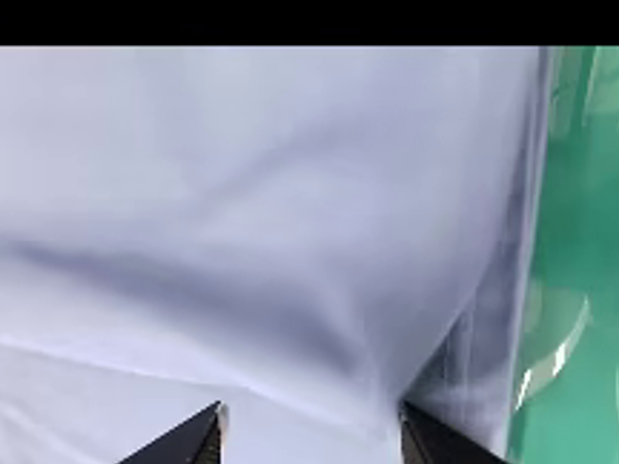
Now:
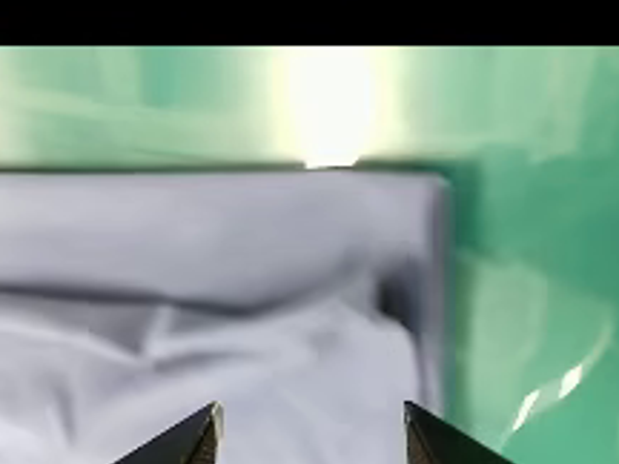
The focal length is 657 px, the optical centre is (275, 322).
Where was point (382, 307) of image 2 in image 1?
moved
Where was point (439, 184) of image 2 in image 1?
moved
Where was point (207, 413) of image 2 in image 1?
on the gripper
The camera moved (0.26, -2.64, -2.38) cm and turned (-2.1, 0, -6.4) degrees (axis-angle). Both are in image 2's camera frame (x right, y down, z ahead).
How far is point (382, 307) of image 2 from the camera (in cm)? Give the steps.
Match in image 1: it moved, so can't triangulate
Depth by eye ≈ 24.2 cm
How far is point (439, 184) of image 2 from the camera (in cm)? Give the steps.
Match in image 1: it moved, so can't triangulate
Depth by eye ≈ 21.4 cm
